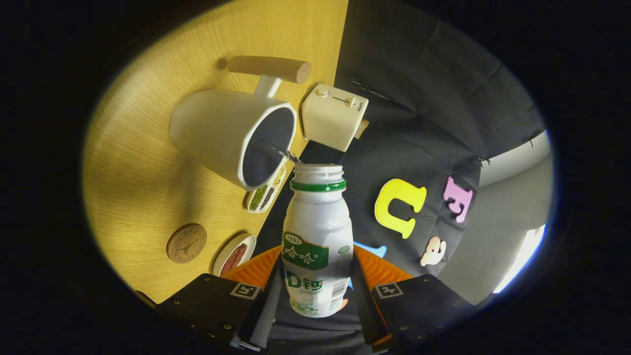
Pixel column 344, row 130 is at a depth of 0.483 m.
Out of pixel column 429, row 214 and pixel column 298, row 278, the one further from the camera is pixel column 429, row 214.
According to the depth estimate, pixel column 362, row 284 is 0.083 m from the camera.
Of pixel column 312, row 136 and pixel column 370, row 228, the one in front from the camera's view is pixel column 312, row 136.
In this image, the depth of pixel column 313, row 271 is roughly 0.099 m.
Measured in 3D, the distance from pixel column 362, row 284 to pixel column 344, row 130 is 0.484 m.
